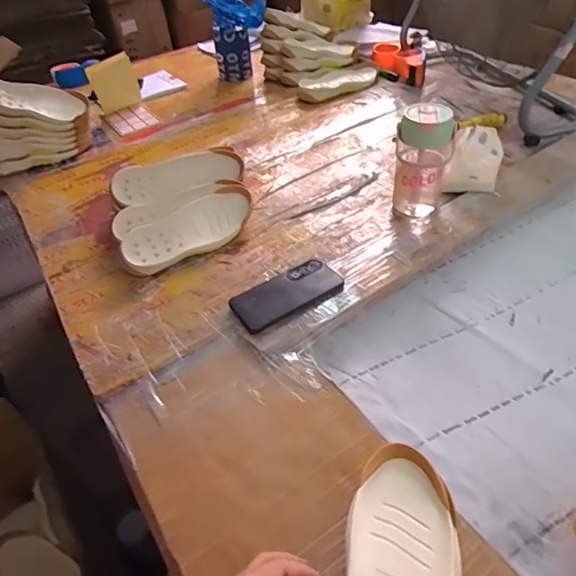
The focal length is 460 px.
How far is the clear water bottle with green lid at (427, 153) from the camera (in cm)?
79.3
